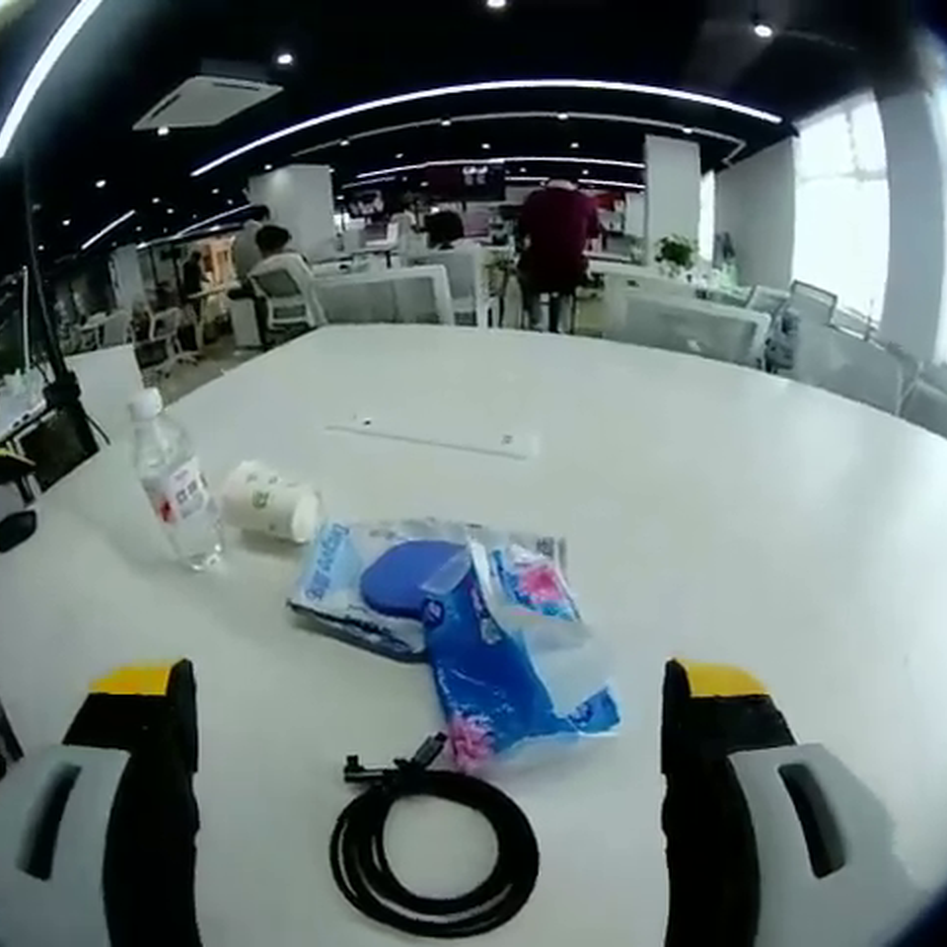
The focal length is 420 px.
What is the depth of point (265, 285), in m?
2.67
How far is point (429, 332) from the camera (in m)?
1.07
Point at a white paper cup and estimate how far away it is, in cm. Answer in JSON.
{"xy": [269, 504], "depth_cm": 37.4}
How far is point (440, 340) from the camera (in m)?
0.99
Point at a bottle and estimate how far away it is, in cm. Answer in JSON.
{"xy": [168, 468], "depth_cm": 31.6}
